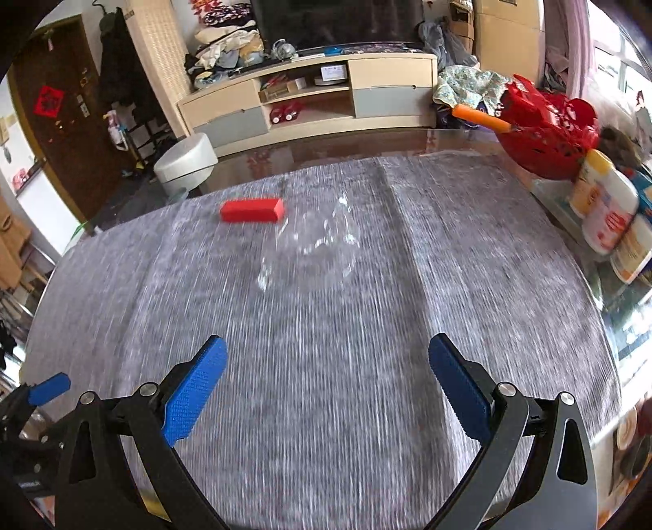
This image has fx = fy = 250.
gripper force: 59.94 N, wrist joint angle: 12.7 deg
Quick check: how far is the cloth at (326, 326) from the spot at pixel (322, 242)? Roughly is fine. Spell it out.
Nine centimetres.
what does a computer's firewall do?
filters network traffic
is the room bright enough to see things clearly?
yes, it's well lit
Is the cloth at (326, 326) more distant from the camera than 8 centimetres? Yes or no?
Yes.
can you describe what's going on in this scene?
a black gripper with blue pads is reaching over a table covered with a grey cloth, where a red block and a clear plastic item are lying. a red basket and some bottles sit off to the right. behind the table there's a living room with a tv stand, a white bin and a brown door.
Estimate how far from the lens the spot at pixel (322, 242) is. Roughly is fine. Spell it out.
Twenty-five centimetres.
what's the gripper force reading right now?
the gripper force is 59.94 N.
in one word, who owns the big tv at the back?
unknown
